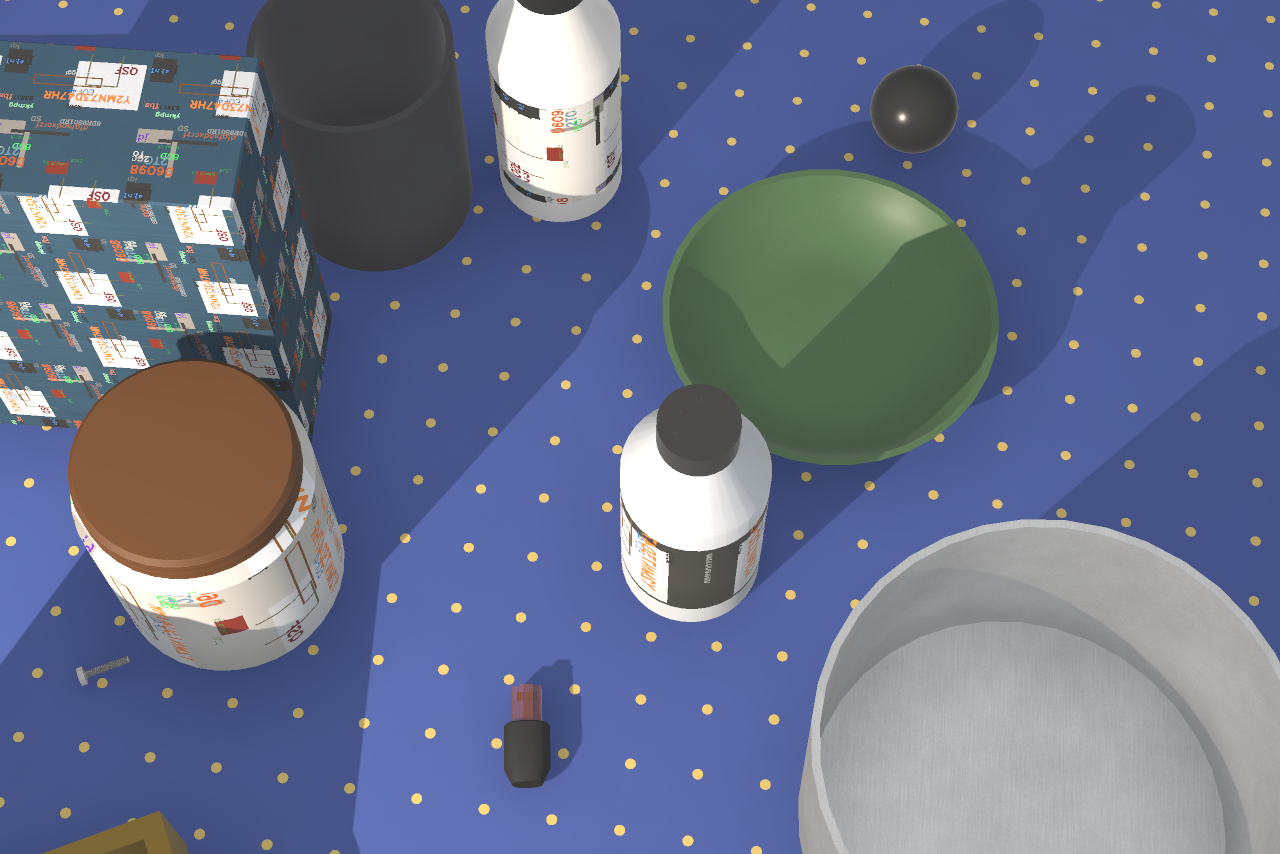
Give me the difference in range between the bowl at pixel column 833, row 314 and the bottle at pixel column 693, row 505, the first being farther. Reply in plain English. Relative to the bottle at pixel column 693, row 505, the bowl at pixel column 833, row 314 is further back by 14.3 cm.
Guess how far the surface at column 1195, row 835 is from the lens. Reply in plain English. The depth at the surface at column 1195, row 835 is 77.6 cm.
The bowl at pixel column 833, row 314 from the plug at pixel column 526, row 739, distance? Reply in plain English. Between the bowl at pixel column 833, row 314 and the plug at pixel column 526, row 739, the distance is 22.8 cm.
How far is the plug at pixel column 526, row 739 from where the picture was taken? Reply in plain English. The estimated depth of the plug at pixel column 526, row 739 from the camera is 78.1 cm.
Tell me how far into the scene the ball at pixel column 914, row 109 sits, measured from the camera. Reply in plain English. The ball at pixel column 914, row 109 has a depth from the camera of 88.0 cm.
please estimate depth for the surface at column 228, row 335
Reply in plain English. The range from the camera to the surface at column 228, row 335 is 76.4 cm.
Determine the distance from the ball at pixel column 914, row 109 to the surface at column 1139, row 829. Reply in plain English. The distance of the ball at pixel column 914, row 109 from the surface at column 1139, row 829 is about 31.6 cm.
